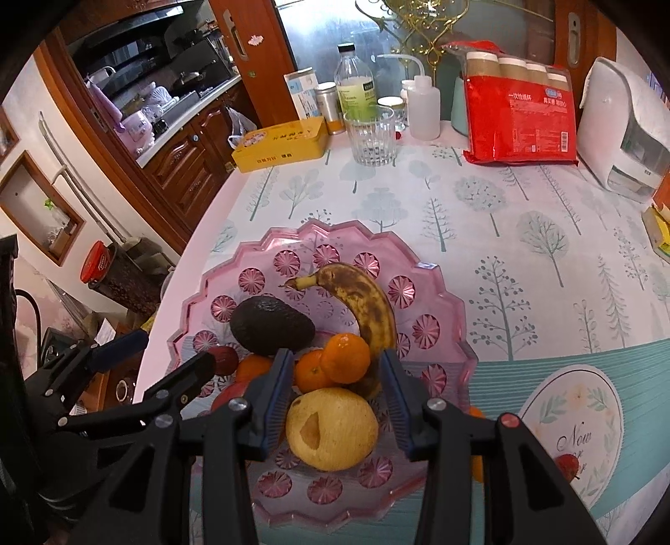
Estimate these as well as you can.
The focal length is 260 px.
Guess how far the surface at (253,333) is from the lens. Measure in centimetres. about 22.1 cm
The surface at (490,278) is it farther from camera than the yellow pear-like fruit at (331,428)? yep
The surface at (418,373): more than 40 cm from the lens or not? nope
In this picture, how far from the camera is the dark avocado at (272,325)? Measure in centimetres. about 22.3 cm
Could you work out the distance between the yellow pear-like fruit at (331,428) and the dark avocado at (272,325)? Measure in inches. about 4.2 in
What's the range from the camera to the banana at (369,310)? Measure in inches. about 8.4 in
